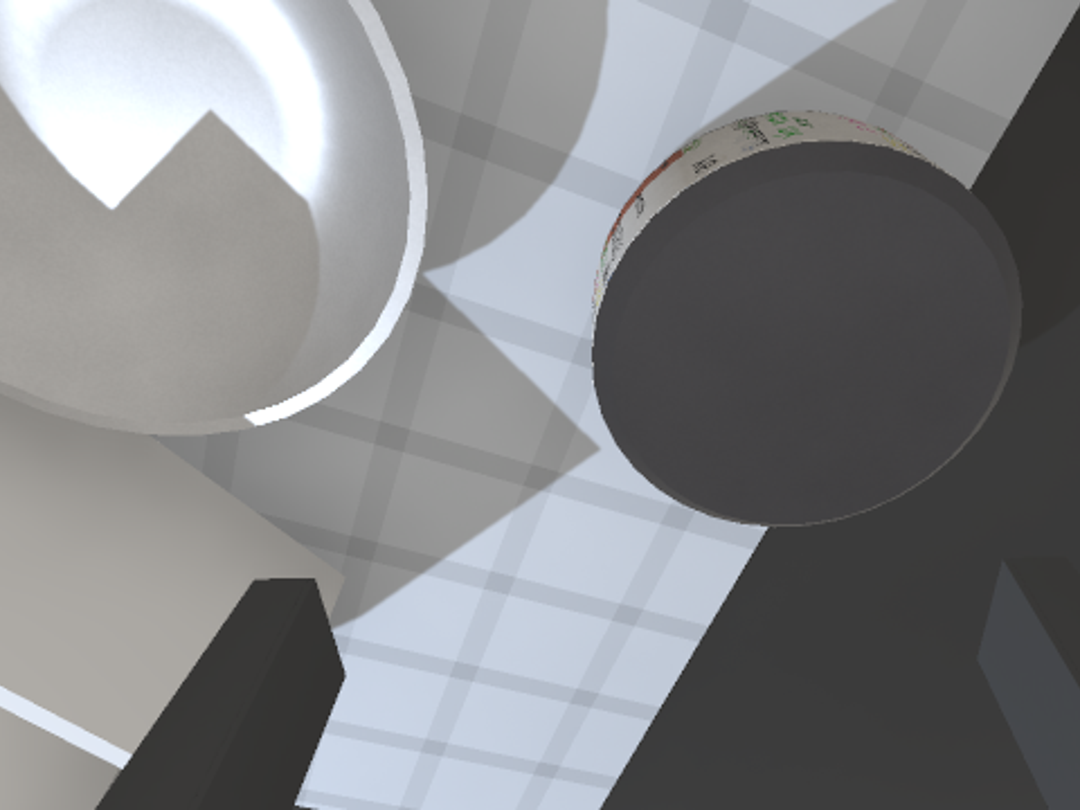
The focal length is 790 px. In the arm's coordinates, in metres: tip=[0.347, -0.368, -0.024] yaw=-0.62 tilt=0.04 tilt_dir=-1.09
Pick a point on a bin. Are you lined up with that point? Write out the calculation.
Bin: at (66, 595)
Going straight down, the gripper lands at: (636, 336)
Offset right in the image ≈ -0.116 m
Offset up in the image ≈ -0.045 m
Image right, in the arm's axes = (cos(yaw), sin(yaw)) = (cos(-0.62), sin(-0.62)) = (0.814, -0.581)
Image up, in the arm's axes = (-sin(yaw), cos(yaw)) = (0.581, 0.814)
Move = offset right × image right + offset up × image up = -0.116 × (0.814, -0.581) + (-0.045) × (0.581, 0.814) = (-0.121, 0.031) m
Target = tip + move = (0.347, -0.368) + (-0.121, 0.031) = (0.226, -0.337) m
Length of the move = √((-0.121)² + 0.031²) = 0.125 m
Lined up (within 0.02 m)? 0.125 ≥ 0.02, so no
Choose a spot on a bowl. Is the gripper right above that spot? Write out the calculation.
Bowl: at (165, 203)
Going straight down, the gripper lands at: (636, 336)
Offset right in the image ≈ -0.096 m
Offset up in the image ≈ 0.020 m
Image right, in the arm's axes = (cos(yaw), sin(yaw)) = (cos(-0.62), sin(-0.62)) = (0.814, -0.581)
Image up, in the arm's axes = (-sin(yaw), cos(yaw)) = (0.581, 0.814)
Move = offset right × image right + offset up × image up = -0.096 × (0.814, -0.581) + 0.020 × (0.581, 0.814) = (-0.067, 0.072) m
Target = tip + move = (0.347, -0.368) + (-0.067, 0.072) = (0.280, -0.296) m
Length of the move = √((-0.067)² + 0.072²) = 0.098 m
Lined up (within 0.02 m)? 0.098 ≥ 0.02, so no
